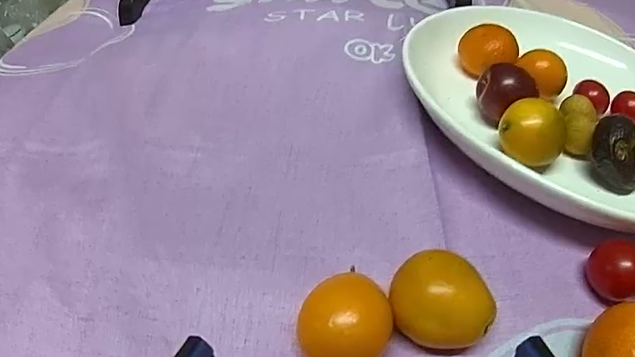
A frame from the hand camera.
For the yellow fruit at pixel 440,299, the width is 4 centimeters.
